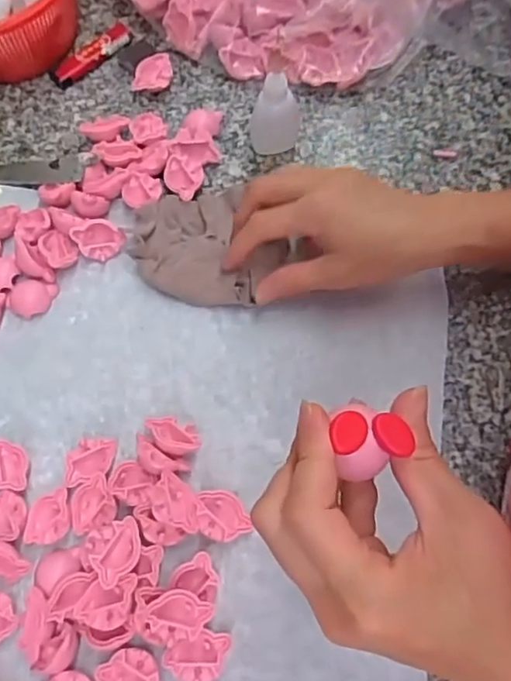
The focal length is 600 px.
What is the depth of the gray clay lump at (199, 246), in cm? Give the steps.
Edge pixels: (128, 246), (291, 246)
Physical span ≈ 11.4 cm
Span in pixels = 291 − 128 = 163 px
Distance from the camera = focal length × physical span ÷ span in pixels = 600 × 11.4 ÷ 163 = 42.0 cm
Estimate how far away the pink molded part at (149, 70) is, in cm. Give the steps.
Edge pixels: (134, 73), (173, 72)
Physical span ≈ 3.2 cm
Span in pixels = √((173 − 134)² + (73 − 72)²) = 39 px
Distance from the camera = focal length × physical span ÷ span in pixels = 600 × 3.2 ÷ 39 = 49.2 cm
